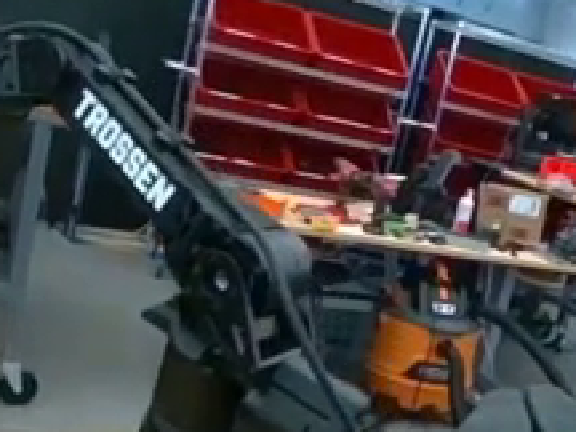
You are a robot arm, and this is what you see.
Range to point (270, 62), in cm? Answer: ~434.9 centimeters.
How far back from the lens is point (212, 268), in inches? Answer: ~20.1 inches.
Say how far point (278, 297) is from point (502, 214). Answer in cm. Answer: ~313.2 centimeters.
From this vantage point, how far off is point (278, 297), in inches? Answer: ~20.2 inches.
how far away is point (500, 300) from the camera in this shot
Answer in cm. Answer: ~340.7 centimeters.
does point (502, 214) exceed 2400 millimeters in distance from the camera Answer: Yes.
